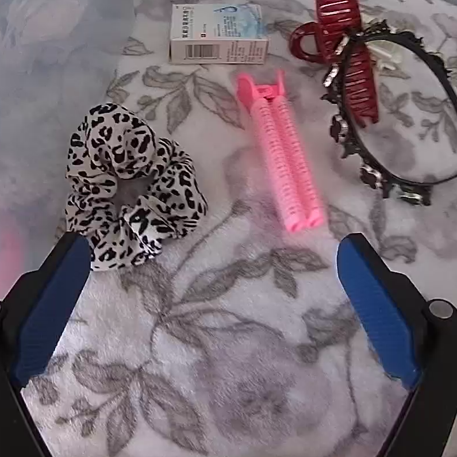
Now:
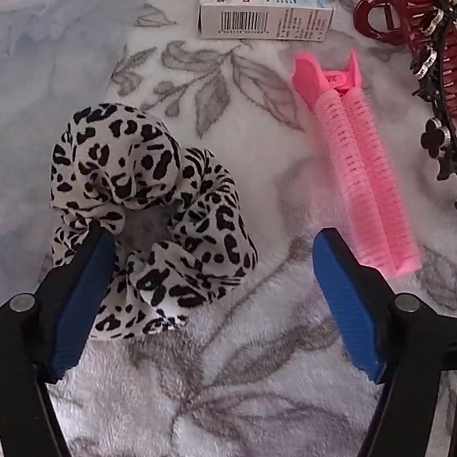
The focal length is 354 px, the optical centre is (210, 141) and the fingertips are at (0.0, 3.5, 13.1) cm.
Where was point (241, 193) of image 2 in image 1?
[197, 168]
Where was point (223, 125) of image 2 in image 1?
[186, 125]
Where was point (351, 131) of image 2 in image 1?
[274, 125]
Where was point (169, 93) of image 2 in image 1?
[148, 104]
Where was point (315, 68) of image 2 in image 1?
[250, 84]
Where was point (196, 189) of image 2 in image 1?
[166, 163]
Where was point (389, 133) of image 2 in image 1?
[309, 128]
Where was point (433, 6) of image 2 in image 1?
[343, 33]
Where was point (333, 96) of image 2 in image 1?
[262, 102]
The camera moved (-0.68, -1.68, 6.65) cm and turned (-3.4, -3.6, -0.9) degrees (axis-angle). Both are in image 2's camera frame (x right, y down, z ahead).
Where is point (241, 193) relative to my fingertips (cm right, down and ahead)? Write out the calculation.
Match in image 1: (197, 168)
Lens distortion: small
With the camera's turn undone = (197, 168) rotated by (3.4, 3.6, 0.9) degrees = (219, 147)
Disparity in y = 147 - 193 = -46 px
Pixels from centre = 147 - 141 = 6 px
Depth = (focal length * move down - pixels from centre * move ahead) / disparity = (354 * (-1.68) - 6 * 6.65) / (-46) = (-594.72 - 39.9) / (-46) = -634.62 / (-46) = 13.8 cm
Right of the camera = (x - centre x) * depth / focal length = (241 - 210) * 13.8 / 354 = 1.2 cm
Down from the camera = (y - centre y) * depth / focal length = (193 - 141) * 13.8 / 354 = 2.0 cm
Offset = (right, down, depth) - fingertips = (1.2, 2.0, 13.8) - (0.0, 3.5, 13.1) = (1.2, -1.5, 0.7) cm
Would the fingertips close on that exact spot? maybe
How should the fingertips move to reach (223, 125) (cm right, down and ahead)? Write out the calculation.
Match in image 1: (186, 125)
Lens distortion: small
With the camera's turn undone = (186, 125) rotated by (3.4, 3.6, 0.9) degrees = (209, 104)
Disparity in y = 104 - 125 = -21 px
Pixels from centre = 104 - 141 = -37 px
Depth = (focal length * move down - pixels from centre * move ahead) / disparity = (354 * (-1.68) - (-37) * 6.65) / (-21) = (-594.72 - (-246.05)) / (-21) = -348.67 / (-21) = 16.6 cm
Right of the camera = (x - centre x) * depth / focal length = (223 - 210) * 16.6 / 354 = 0.6 cm
Down from the camera = (y - centre y) * depth / focal length = (125 - 141) * 16.6 / 354 = -0.8 cm
Offset = (right, down, depth) - fingertips = (0.6, -0.8, 16.6) - (0.0, 3.5, 13.1) = (0.6, -4.3, 3.5) cm
Would the fingertips close on that exact spot? no
